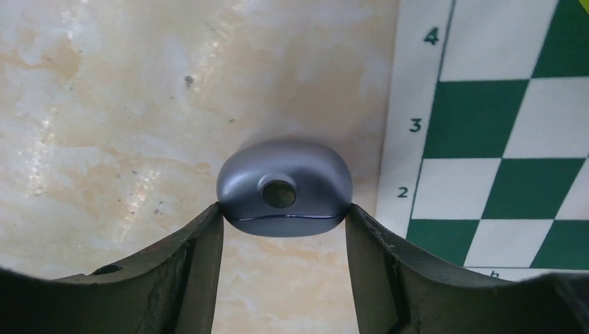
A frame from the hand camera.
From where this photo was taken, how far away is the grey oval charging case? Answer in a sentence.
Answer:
The distance between the lens and the grey oval charging case is 13 centimetres.
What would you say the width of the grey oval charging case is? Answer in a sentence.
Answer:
The width of the grey oval charging case is 6 centimetres.
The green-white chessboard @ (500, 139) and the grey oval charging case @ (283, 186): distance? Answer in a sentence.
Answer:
The green-white chessboard and the grey oval charging case sit about 10 centimetres from each other.
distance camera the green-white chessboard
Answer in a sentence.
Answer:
From where the picture was taken, the green-white chessboard is about 14 centimetres away.
